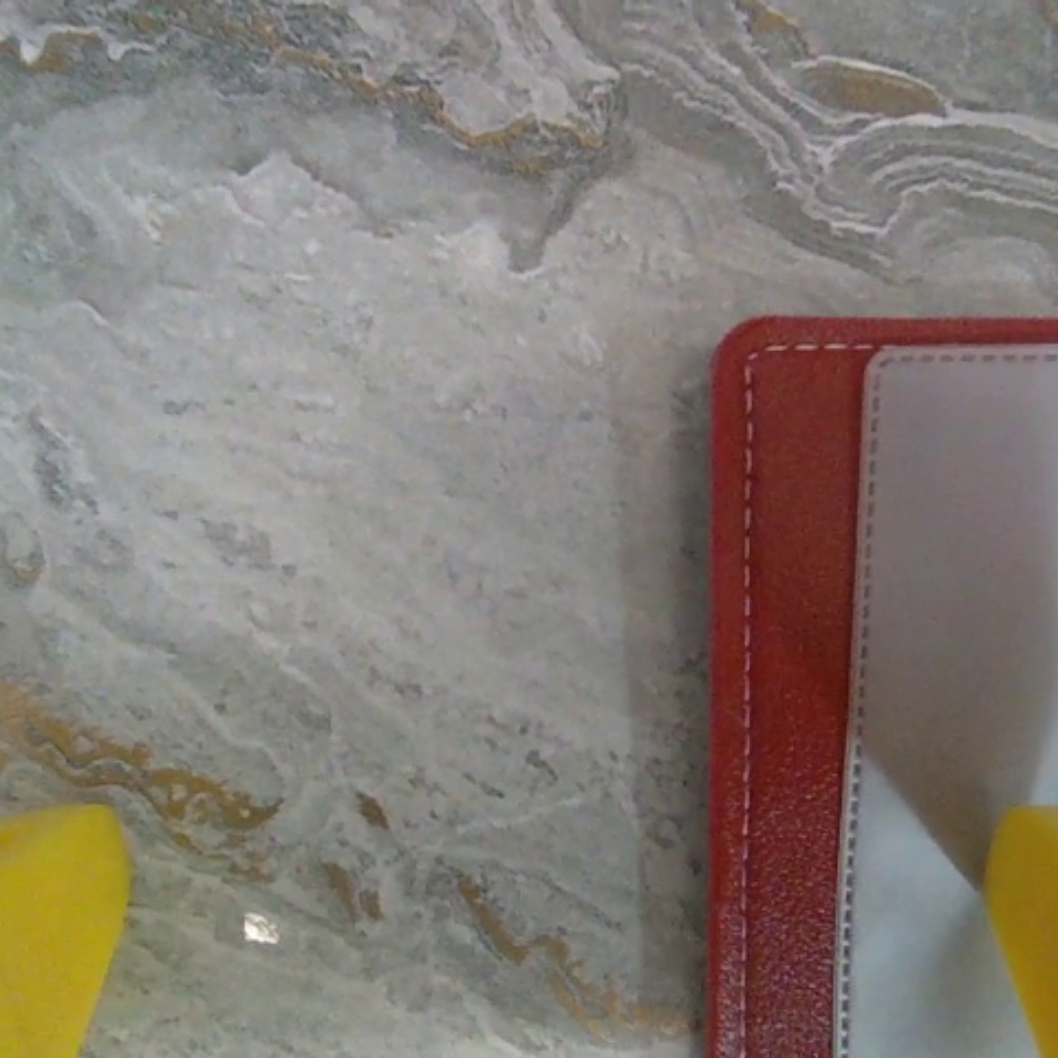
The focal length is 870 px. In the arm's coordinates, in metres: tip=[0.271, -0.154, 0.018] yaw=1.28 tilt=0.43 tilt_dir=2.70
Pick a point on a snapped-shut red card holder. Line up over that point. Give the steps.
Snapped-shut red card holder: pixel (787, 391)
Where the gripper would land: (551, 839)
Offset right in the picture ≈ 0.026 m
Offset up in the picture ≈ 0.050 m
Picture right, in the arm's axes = (cos(yaw), sin(yaw)) = (cos(1.28), sin(1.28)) = (0.287, 0.958)
Picture up, in the arm's axes = (-sin(yaw), cos(yaw)) = (-0.958, 0.287)
Move = offset right × picture right + offset up × picture up = 0.026 × (0.287, 0.958) + 0.050 × (-0.958, 0.287) = (-0.040, 0.039) m
Goal = tip + move = (0.271, -0.154) + (-0.040, 0.039) = (0.231, -0.115) m
Length of the move = √((-0.040)² + 0.039²) = 0.056 m
Lined up before the move (within 0.02 m)? 0.056 ≥ 0.02, so no
